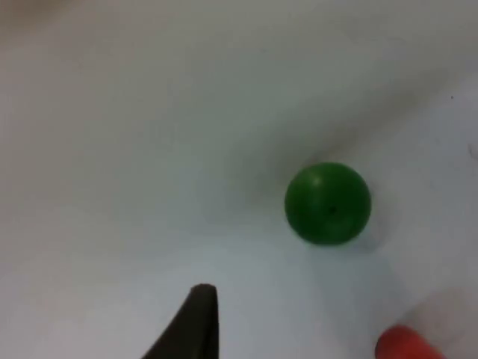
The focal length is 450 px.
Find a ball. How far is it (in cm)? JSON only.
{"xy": [328, 204], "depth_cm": 21.7}
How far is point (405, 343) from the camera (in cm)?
23.5
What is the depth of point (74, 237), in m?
0.256
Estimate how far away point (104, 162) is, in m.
0.259
